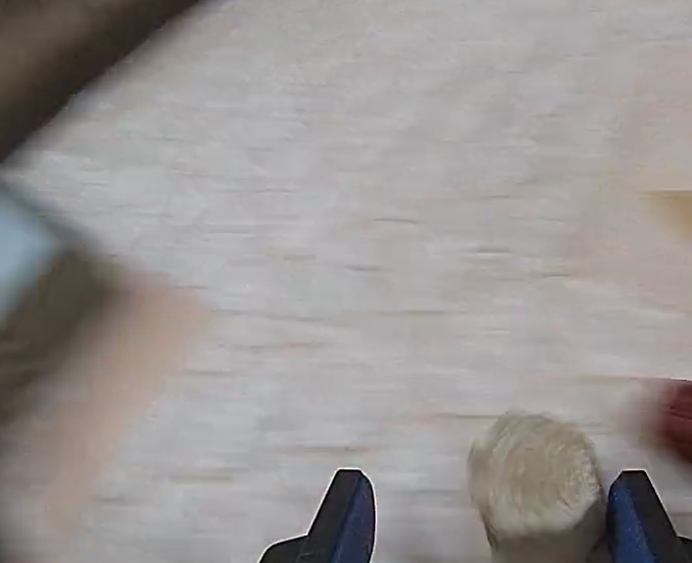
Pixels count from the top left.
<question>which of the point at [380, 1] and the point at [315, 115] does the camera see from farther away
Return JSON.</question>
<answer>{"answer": "point at [380, 1]"}</answer>
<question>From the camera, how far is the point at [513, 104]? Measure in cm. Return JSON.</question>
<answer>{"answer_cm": 22.6}</answer>
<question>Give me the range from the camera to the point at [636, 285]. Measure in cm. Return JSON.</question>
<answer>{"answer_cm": 15.3}</answer>
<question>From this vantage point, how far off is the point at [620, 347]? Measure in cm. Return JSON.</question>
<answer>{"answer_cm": 14.3}</answer>
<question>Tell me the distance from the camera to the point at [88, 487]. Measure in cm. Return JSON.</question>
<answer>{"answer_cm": 17.5}</answer>
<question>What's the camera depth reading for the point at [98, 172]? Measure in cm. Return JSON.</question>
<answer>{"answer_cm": 31.8}</answer>
